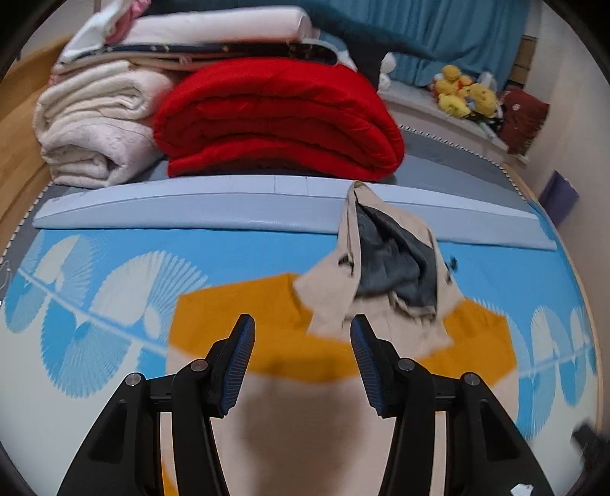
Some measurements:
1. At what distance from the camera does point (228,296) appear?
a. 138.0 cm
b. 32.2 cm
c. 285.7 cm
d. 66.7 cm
b
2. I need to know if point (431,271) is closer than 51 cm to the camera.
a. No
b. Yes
b
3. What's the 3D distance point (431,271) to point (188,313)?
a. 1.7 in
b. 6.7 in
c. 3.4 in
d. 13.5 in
d
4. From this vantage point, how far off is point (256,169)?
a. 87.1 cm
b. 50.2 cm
b
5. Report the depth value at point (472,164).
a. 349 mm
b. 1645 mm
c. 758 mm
c
